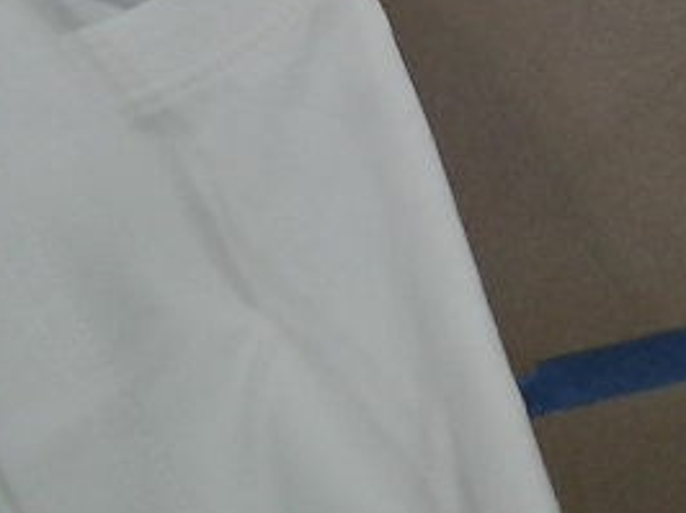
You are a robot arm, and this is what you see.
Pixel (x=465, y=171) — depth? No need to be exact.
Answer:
0.24 m
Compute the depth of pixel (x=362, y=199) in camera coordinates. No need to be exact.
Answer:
0.23 m
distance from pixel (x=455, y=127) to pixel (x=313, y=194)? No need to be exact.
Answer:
0.03 m
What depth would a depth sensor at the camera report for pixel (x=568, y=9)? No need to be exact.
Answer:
0.25 m
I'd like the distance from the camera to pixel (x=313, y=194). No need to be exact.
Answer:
0.24 m
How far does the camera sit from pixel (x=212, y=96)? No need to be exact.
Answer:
0.25 m
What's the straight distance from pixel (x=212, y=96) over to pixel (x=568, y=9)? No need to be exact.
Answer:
0.08 m
